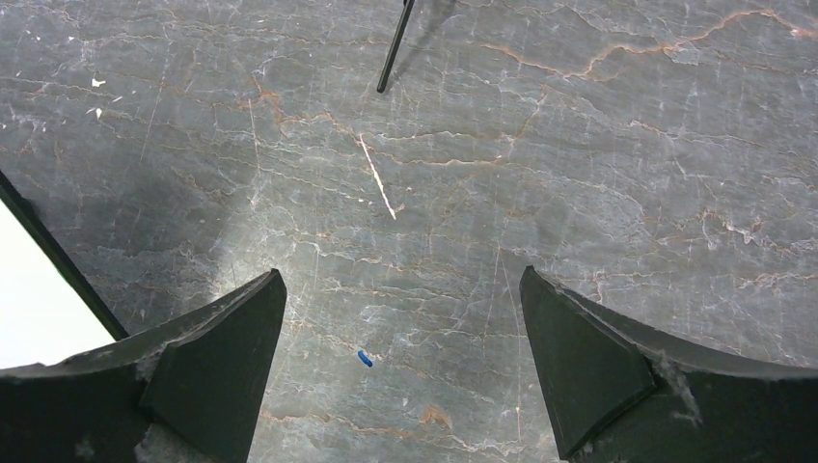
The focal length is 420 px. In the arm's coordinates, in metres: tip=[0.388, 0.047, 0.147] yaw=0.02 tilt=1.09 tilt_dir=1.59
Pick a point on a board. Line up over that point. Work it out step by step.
Board: pixel (29, 290)
Going straight down, the gripper lands at: (406, 297)
Error right in the picture ≈ -0.192 m
Error up in the picture ≈ 0.000 m
Picture right, in the arm's axes = (cos(yaw), sin(yaw)) = (cos(0.02), sin(0.02)) = (1.000, 0.020)
Picture up, in the arm's axes = (-sin(yaw), cos(yaw)) = (-0.020, 1.000)
Move = error right × picture right + error up × picture up = -0.192 × (1.000, 0.020) + 0.000 × (-0.020, 1.000) = (-0.192, -0.004) m
Goal = tip + move = (0.388, 0.047) + (-0.192, -0.004) = (0.196, 0.043) m
Distance to move = √((-0.192)² + (-0.004)²) = 0.192 m
Already lined up (within 0.02 m)? 0.192 ≥ 0.02, so no
